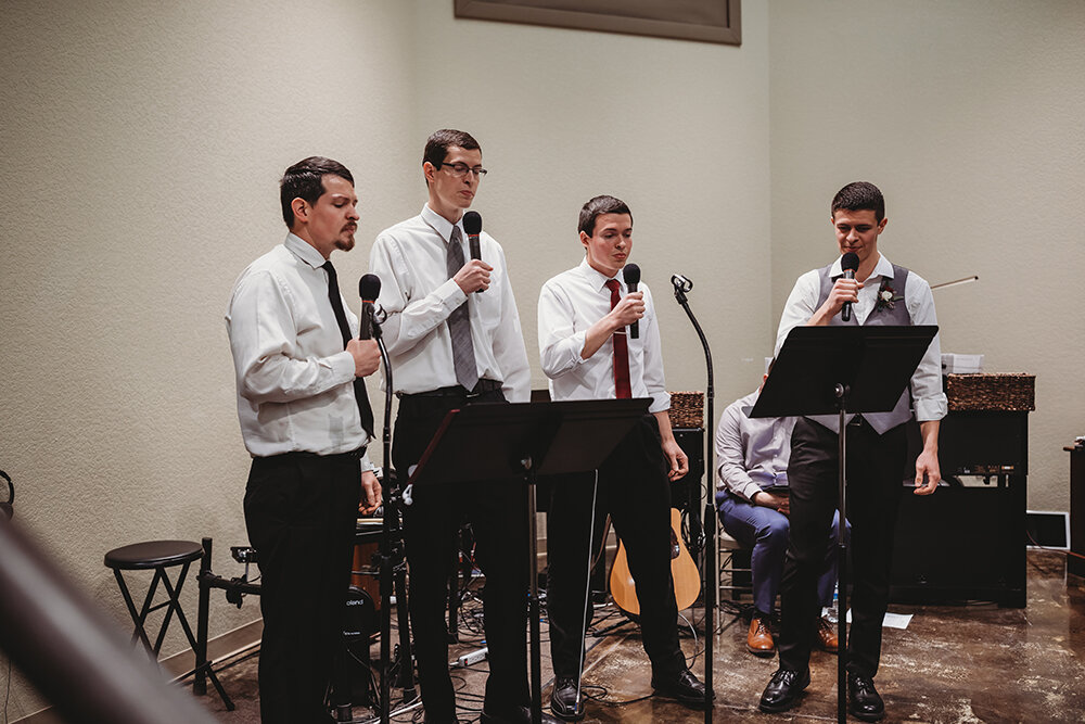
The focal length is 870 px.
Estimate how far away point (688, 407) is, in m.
4.68
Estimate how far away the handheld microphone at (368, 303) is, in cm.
220.5
